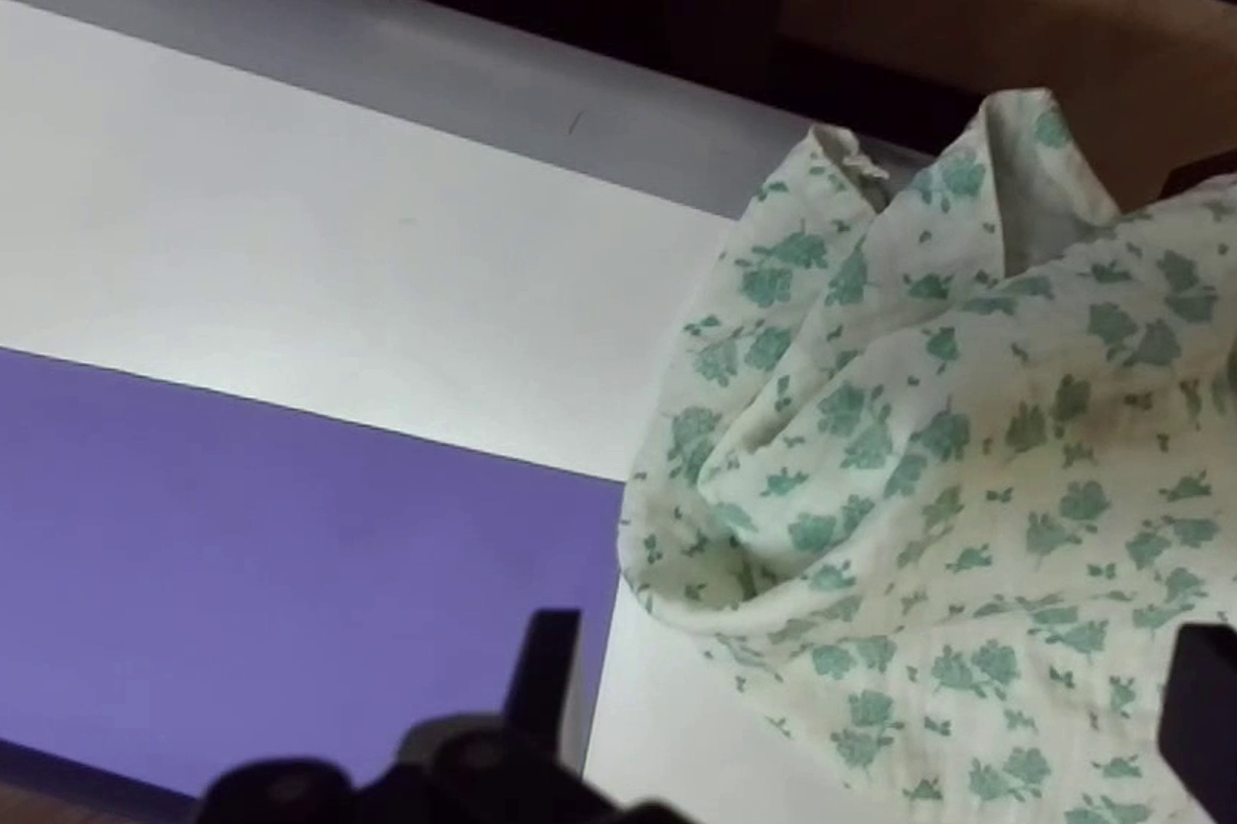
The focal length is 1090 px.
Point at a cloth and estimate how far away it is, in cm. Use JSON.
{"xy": [957, 486], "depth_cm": 27.4}
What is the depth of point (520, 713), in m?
0.13
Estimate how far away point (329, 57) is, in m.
0.32
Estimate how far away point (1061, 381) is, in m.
0.28
